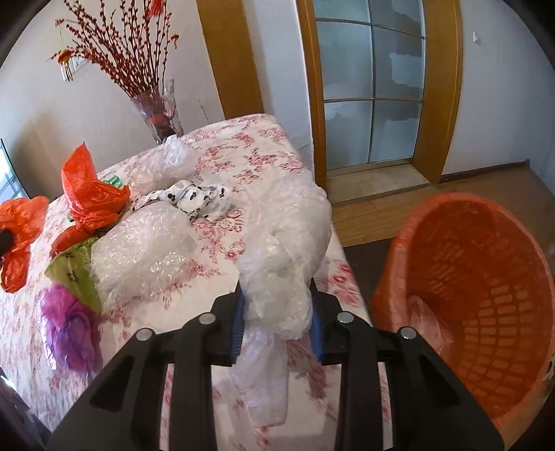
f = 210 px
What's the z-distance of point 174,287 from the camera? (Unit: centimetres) Approx. 16.5 cm.
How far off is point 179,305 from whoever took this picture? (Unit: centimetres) Approx. 15.3 cm.
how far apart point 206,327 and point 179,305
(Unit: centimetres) Approx. 10.1 cm.
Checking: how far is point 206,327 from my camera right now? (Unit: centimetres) Approx. 7.1 cm.
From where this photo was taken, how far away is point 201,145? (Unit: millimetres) Approx. 365 mm.
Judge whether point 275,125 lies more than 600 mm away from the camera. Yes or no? No.
